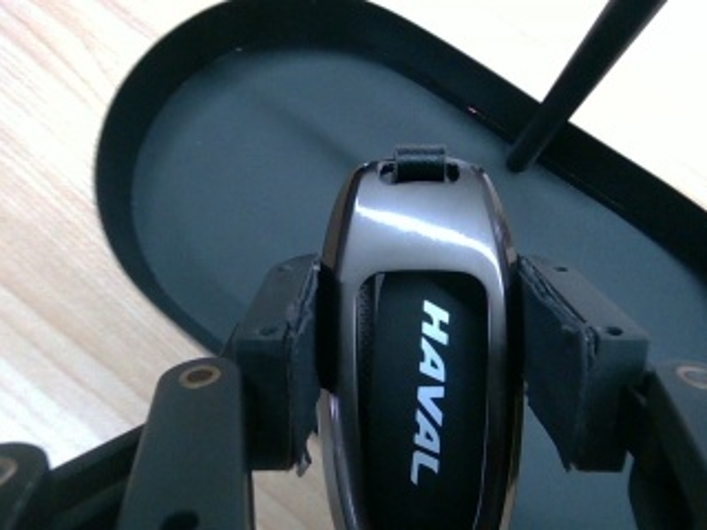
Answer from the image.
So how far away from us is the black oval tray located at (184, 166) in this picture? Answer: 222 millimetres.
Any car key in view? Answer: Yes.
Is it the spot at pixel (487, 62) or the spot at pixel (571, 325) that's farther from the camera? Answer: The spot at pixel (487, 62).
